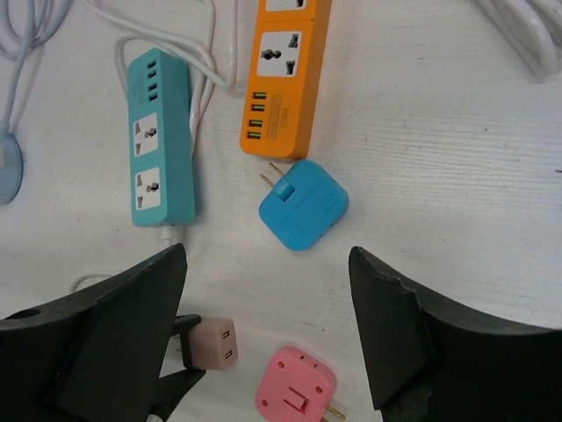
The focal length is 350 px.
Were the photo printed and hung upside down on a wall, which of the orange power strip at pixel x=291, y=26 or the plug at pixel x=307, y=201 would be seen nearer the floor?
the orange power strip
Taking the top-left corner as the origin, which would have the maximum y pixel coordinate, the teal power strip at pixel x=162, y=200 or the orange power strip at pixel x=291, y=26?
the teal power strip
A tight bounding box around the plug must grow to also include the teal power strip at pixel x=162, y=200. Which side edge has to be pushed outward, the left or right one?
left
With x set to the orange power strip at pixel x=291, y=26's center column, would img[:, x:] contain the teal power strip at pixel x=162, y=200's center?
no
